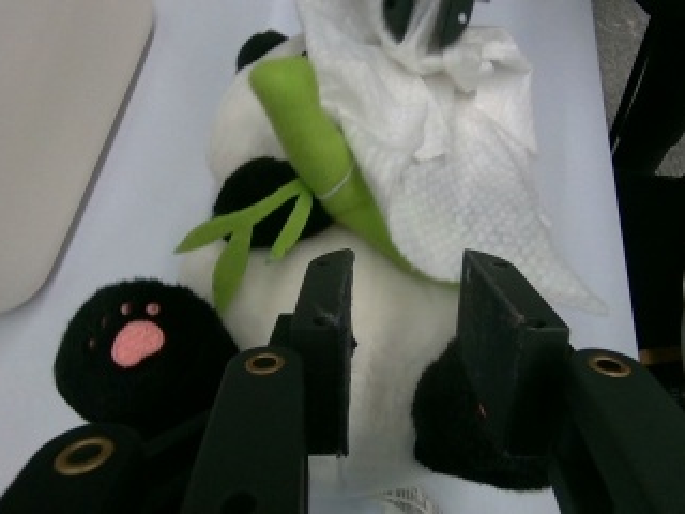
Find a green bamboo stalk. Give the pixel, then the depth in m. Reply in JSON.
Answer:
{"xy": [324, 150], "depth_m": 0.143}

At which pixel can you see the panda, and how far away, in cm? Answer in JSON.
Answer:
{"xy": [384, 311], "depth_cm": 15.5}

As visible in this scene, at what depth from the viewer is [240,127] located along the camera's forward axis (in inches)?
7.86

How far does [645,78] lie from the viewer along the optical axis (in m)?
0.42

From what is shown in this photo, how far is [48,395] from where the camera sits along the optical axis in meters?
0.26

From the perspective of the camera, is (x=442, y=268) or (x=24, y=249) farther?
(x=24, y=249)

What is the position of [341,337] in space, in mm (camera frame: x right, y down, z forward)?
(0, 14, 80)

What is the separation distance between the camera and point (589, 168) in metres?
0.28

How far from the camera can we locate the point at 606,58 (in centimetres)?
113.2

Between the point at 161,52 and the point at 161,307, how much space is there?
26.4cm

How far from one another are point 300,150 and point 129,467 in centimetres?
10.4

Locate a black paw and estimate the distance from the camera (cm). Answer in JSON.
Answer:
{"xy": [131, 354], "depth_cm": 13.2}

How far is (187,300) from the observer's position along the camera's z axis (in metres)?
0.14

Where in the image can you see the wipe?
(448, 161)

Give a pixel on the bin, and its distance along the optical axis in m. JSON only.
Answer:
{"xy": [7, 138], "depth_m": 0.232}

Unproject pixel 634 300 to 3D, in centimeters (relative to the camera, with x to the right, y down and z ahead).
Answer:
(22.9, 3.4, 35.0)

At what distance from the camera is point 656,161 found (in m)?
0.51

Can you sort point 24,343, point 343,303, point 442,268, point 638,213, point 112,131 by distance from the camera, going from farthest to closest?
point 638,213
point 112,131
point 24,343
point 442,268
point 343,303

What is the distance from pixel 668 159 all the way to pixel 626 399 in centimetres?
122.9

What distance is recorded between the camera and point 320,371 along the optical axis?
7.7 cm

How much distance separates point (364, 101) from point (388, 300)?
6.6cm

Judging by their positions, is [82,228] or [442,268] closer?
[442,268]
